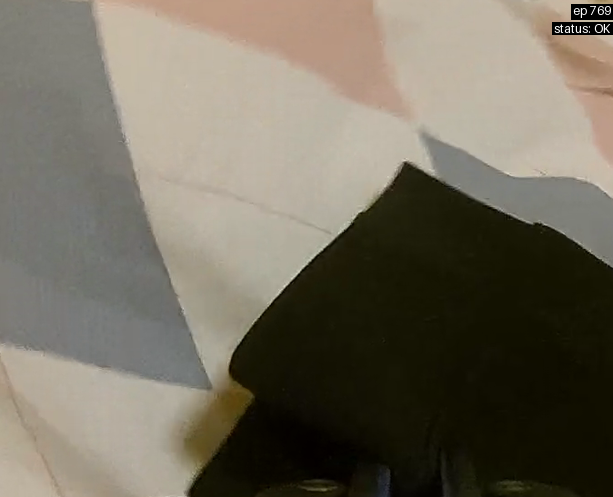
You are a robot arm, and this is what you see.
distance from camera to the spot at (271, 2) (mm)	248
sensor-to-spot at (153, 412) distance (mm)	182
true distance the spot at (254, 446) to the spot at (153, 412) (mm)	32
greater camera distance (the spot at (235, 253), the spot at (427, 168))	spot at (427, 168)
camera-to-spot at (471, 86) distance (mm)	282
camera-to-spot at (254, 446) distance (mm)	171
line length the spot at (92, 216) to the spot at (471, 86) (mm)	171
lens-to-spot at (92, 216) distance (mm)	195
